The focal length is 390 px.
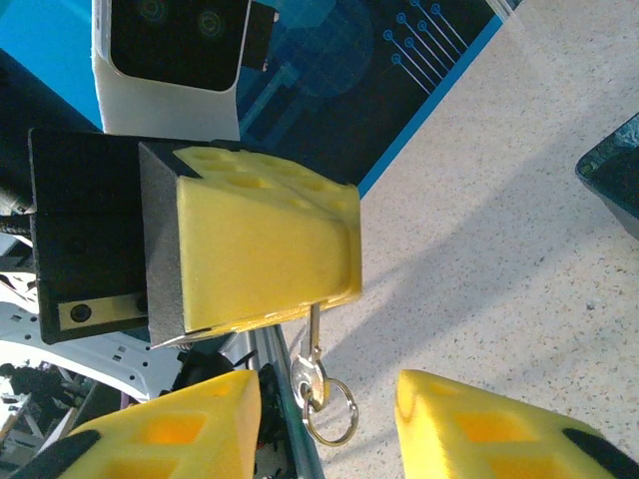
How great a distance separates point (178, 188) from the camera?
0.271 feet

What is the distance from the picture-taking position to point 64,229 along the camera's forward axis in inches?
4.53

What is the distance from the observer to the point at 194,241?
0.08m

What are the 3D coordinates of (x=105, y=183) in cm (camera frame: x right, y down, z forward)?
(-6.6, -1.9, 11.9)

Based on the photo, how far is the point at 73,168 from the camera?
0.372ft

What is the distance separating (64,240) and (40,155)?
0.03 meters

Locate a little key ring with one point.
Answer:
(334, 414)

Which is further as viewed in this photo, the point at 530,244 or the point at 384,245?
the point at 384,245

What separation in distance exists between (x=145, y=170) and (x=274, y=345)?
1.867ft

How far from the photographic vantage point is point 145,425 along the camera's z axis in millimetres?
68

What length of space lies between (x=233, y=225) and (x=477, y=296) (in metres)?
0.34

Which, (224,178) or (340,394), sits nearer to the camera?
(224,178)

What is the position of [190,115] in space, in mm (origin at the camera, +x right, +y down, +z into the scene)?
(-49, -48, 146)

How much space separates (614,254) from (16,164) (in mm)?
378

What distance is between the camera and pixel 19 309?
0.39m

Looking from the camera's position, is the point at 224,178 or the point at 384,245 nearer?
the point at 224,178

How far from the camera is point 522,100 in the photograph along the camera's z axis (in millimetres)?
496

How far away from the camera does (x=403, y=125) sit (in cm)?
76.7
